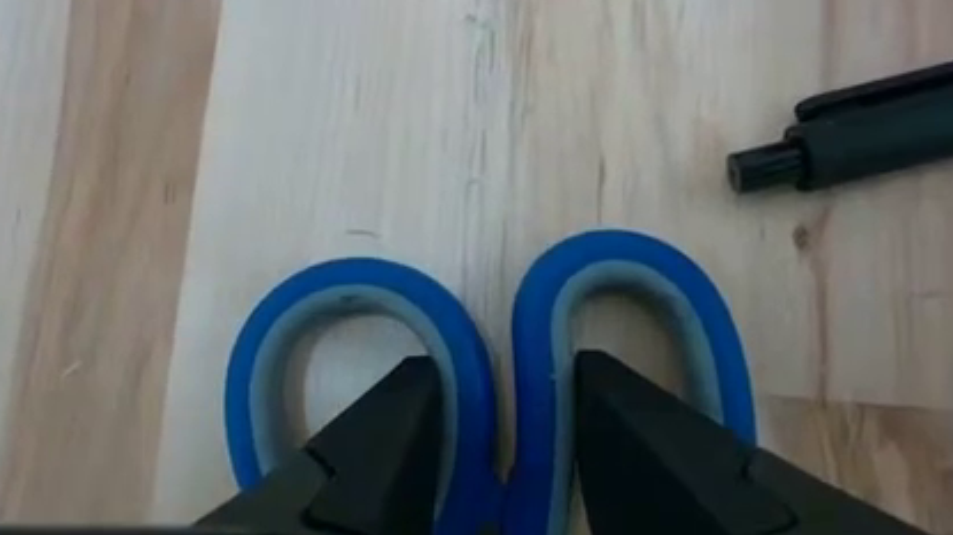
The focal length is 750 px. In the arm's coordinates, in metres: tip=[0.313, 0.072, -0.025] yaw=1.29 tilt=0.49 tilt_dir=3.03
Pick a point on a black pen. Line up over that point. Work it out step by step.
Black pen: pixel (942, 104)
Spot straight below the gripper: (512, 392)
Offset right in the image: about 0.054 m
Offset up in the image: about 0.036 m
Image right, in the arm's axes = (cos(yaw), sin(yaw)) = (cos(1.29), sin(1.29)) = (0.277, 0.961)
Image up, in the arm's axes = (-sin(yaw), cos(yaw)) = (-0.961, 0.277)
Move = offset right * image right + offset up * image up = 0.054 * (0.277, 0.961) + 0.036 * (-0.961, 0.277) = (-0.020, 0.062) m
Target = tip + move = (0.313, 0.072) + (-0.020, 0.062) = (0.293, 0.134) m
Distance to move = sqrt((-0.020)^2 + 0.062^2) = 0.065 m
Lined up already (within 0.02 m)? 0.065 >= 0.02, so no
